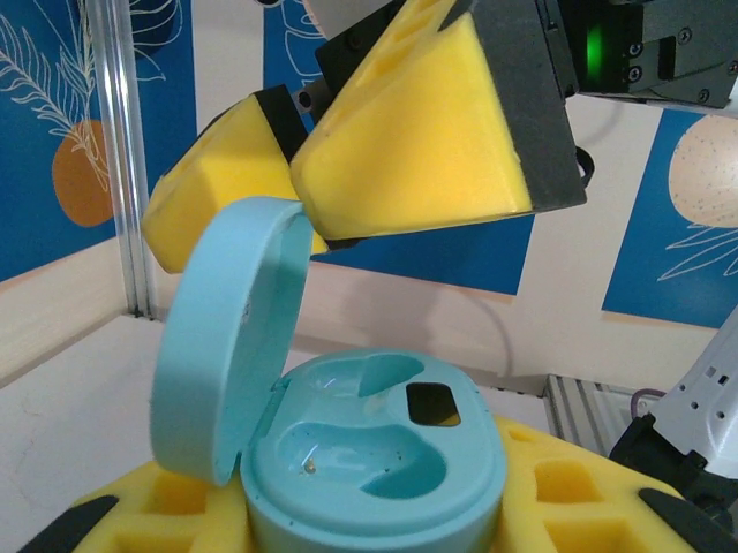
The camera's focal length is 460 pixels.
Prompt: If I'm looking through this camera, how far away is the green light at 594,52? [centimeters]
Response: 19.6

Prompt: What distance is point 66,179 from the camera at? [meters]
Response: 0.652

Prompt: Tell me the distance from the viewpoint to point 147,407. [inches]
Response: 22.5

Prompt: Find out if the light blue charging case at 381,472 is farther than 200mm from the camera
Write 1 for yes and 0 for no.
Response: 0

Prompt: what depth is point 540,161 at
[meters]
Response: 0.080

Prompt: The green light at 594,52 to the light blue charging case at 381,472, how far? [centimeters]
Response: 20.1

